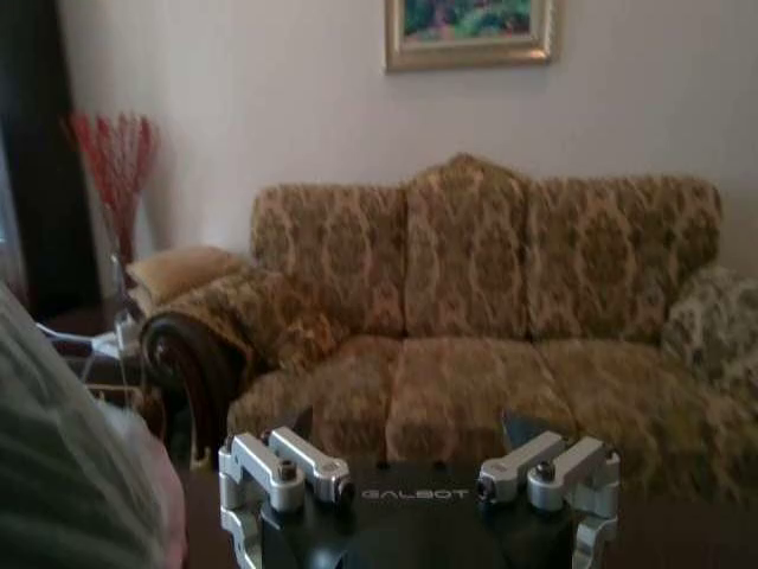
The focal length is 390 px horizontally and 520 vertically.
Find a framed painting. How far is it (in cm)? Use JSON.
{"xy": [432, 34], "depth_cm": 188.7}
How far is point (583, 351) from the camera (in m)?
1.519
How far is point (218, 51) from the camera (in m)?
2.059
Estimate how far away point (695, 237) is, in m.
1.550
